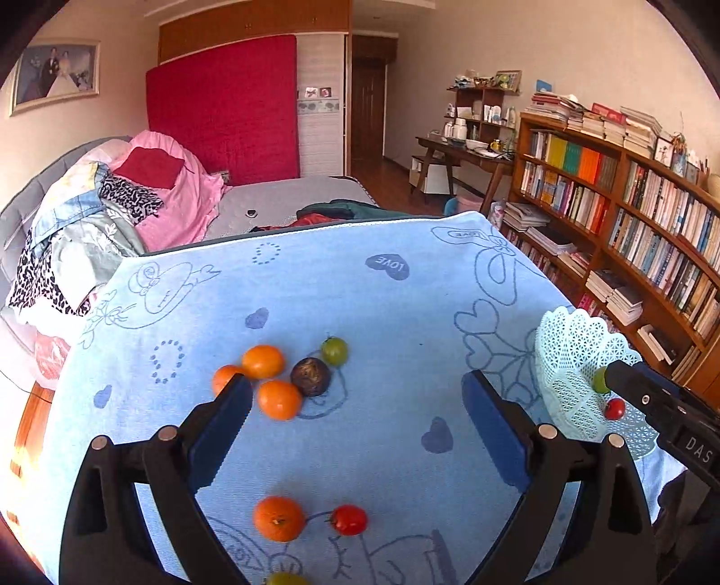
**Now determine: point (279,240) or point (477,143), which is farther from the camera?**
point (477,143)

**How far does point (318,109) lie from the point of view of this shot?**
about 108.7 inches

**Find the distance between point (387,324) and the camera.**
about 13.4 inches

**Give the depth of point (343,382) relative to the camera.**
about 10.9 inches

